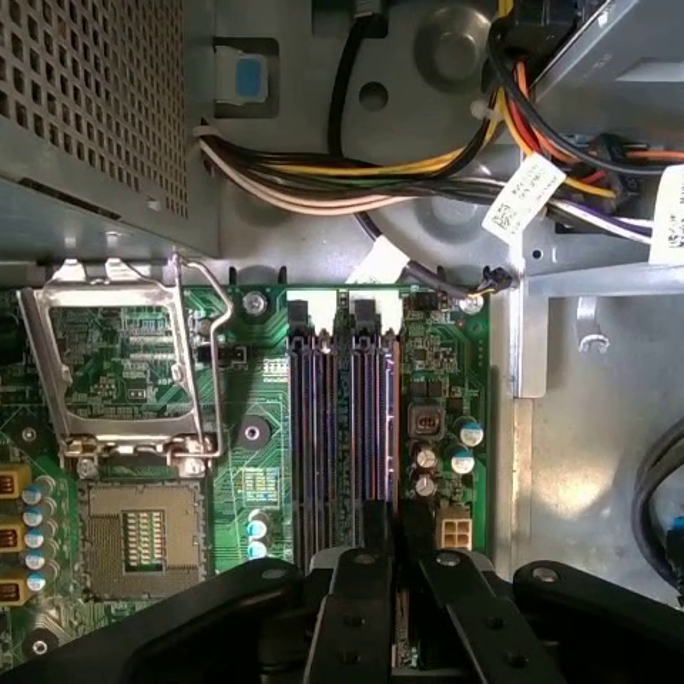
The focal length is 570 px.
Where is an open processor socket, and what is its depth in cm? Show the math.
Pixel: (136, 535)
Edge pixels: (88, 541), (205, 540)
Span in pixels = √((205 - 88)² + (541 - 540)²) = 117 px
Real span ≈ 4.0 cm
Distance from the camera = focal length · real span / span in pixels = 570 · 4.0 / 117 = 19.5 cm
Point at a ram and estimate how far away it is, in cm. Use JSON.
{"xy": [388, 429], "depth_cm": 17.8}
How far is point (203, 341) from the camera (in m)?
0.182
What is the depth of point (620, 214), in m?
0.174
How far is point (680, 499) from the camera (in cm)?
21.5
